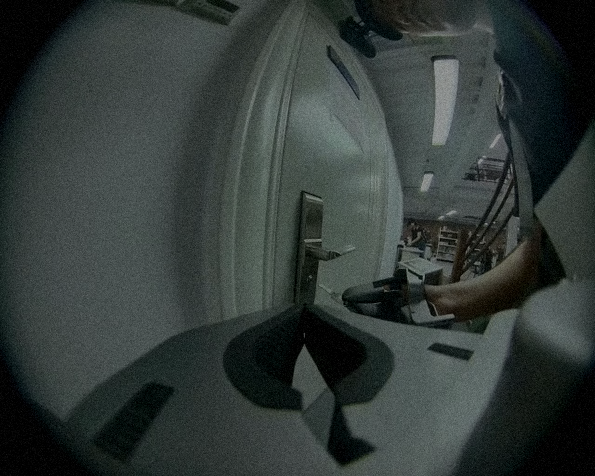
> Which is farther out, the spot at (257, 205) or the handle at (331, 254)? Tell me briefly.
Farther: the handle at (331, 254)
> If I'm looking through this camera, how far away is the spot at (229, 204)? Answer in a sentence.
Its depth is about 15.1 cm.
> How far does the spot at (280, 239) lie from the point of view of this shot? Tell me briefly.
Depth: 25.5 cm.
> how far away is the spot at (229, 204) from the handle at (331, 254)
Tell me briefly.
21.1 cm or so.
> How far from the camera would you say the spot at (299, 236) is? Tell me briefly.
Roughly 29.1 cm.
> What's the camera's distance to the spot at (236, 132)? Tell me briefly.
Approximately 13.9 cm.
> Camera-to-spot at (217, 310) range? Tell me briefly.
Approximately 15.6 cm.
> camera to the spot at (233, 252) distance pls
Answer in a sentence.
It's roughly 16.4 cm from the lens.
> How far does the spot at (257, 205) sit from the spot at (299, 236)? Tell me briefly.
Best guess: 12.0 cm.
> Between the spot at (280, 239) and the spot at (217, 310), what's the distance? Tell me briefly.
Just about 15.4 cm.
